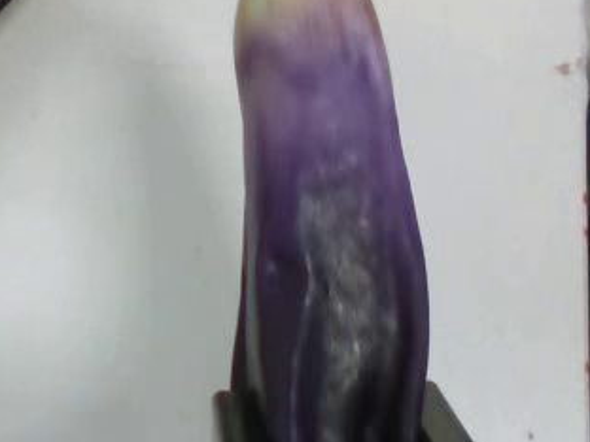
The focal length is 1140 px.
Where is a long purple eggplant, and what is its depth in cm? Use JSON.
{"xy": [331, 316], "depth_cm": 16.9}
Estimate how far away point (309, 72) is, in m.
0.171
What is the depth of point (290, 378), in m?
0.170
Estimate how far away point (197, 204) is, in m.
0.264
